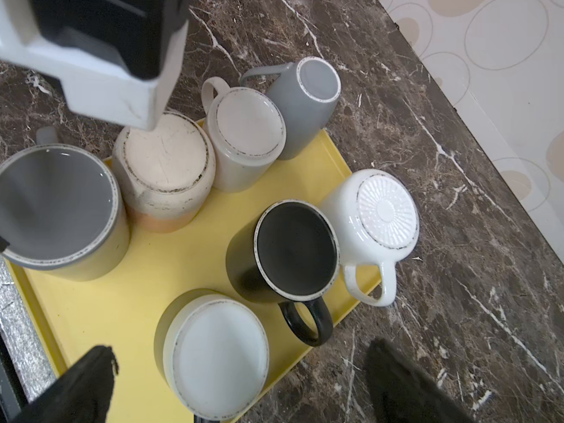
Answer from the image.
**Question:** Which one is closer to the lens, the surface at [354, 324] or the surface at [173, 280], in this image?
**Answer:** The surface at [173, 280]

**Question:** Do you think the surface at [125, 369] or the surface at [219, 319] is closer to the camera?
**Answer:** The surface at [219, 319]

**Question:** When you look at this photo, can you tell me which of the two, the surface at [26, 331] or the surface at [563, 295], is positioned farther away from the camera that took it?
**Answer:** The surface at [563, 295]

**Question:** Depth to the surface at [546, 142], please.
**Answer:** Approx. 0.539m

